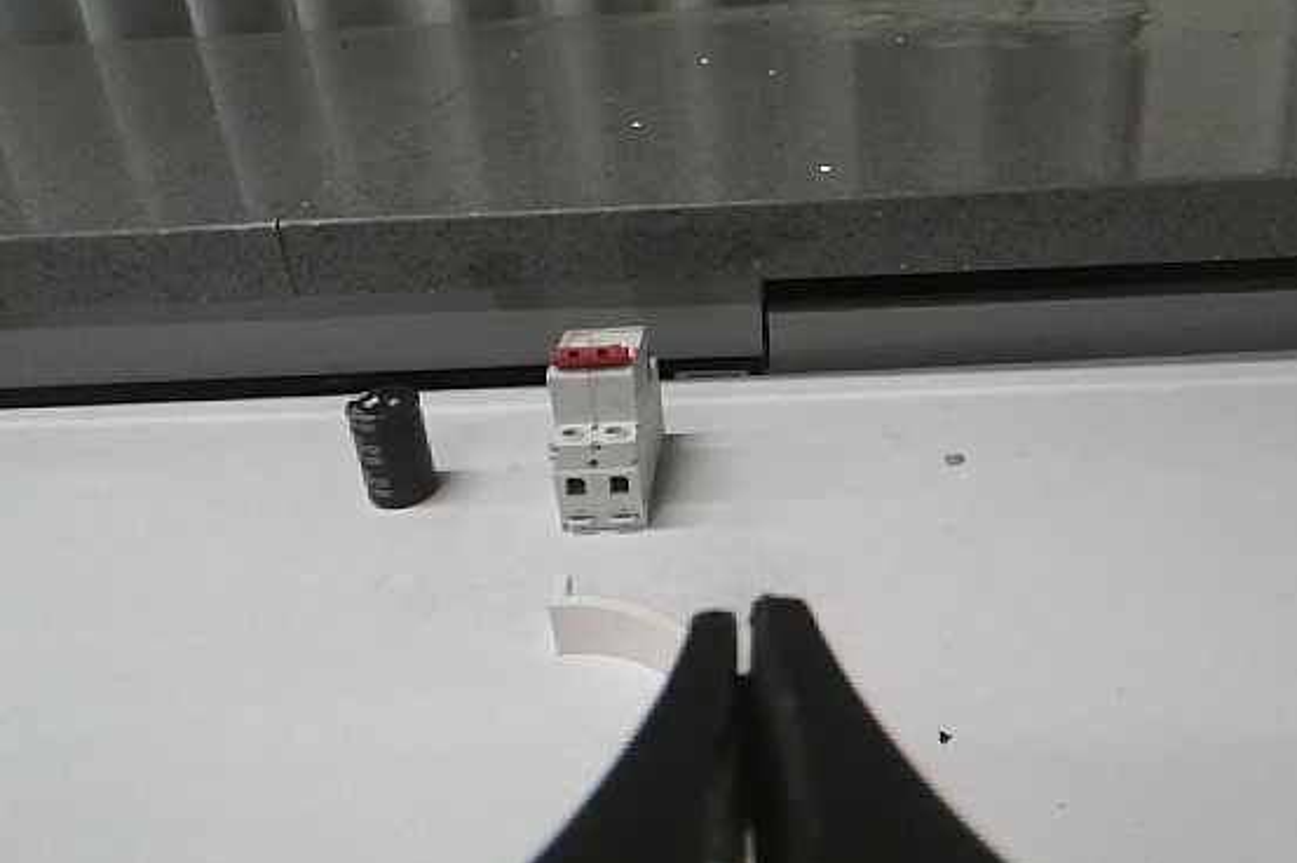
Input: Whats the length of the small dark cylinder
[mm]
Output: 52
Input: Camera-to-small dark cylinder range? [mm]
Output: 480
